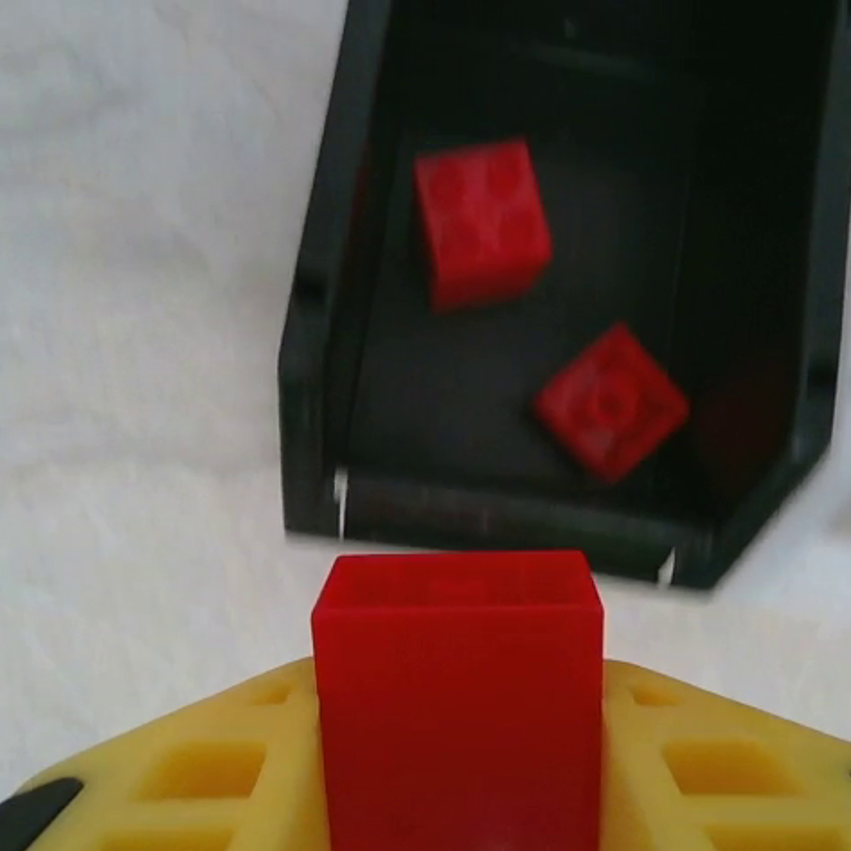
1. How wide is the small square red lego located at [614, 405], so I know how far to open the claw?
3.5 centimeters
2. Find the depth of the small square red lego located at [614, 405].
20.6 centimeters
3. Range to the black bin located at [689, 126]?
23.8 centimeters
